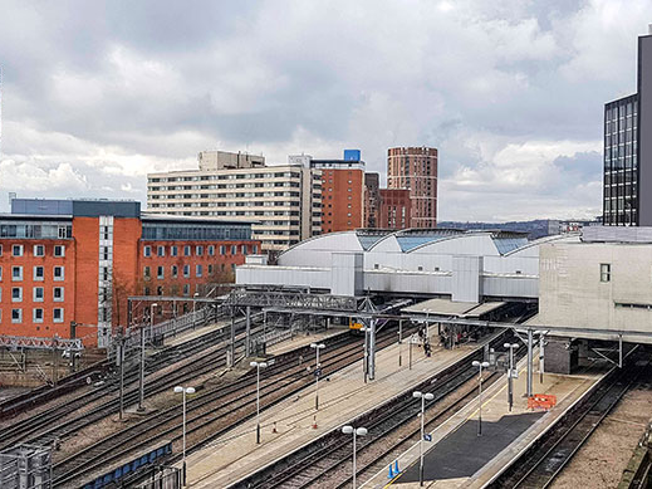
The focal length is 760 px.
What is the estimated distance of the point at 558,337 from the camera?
4628 centimetres

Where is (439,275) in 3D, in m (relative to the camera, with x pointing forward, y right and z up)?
(61.31, 9.14, -2.54)

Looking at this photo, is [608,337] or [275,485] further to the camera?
[608,337]

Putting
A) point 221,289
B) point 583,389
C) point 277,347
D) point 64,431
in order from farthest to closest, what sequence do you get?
point 221,289, point 277,347, point 583,389, point 64,431

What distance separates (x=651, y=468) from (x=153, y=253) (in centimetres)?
5237

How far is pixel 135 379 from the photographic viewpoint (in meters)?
45.8

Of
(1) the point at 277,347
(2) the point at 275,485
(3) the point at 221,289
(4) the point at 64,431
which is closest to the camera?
(2) the point at 275,485

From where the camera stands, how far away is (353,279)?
199 feet

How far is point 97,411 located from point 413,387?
55.0ft

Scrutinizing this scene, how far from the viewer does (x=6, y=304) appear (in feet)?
212

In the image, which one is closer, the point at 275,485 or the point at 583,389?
the point at 275,485

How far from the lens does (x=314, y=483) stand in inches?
1065

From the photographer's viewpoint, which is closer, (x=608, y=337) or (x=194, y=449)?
(x=194, y=449)

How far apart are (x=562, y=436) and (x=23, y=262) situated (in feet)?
163

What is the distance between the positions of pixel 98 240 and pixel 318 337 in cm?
2354

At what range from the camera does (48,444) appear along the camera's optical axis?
32.4 metres

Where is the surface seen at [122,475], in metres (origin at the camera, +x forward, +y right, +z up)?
(25.94, -7.01, -7.96)

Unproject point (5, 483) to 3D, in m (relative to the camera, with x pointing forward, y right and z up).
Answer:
(22.51, -9.59, -7.15)

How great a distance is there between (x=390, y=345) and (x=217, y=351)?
12.9m

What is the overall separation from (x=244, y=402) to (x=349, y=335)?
22.3 m

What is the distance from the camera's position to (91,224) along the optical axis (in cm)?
6817

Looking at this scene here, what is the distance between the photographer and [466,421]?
34.7 metres

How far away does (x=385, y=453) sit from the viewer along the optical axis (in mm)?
30235
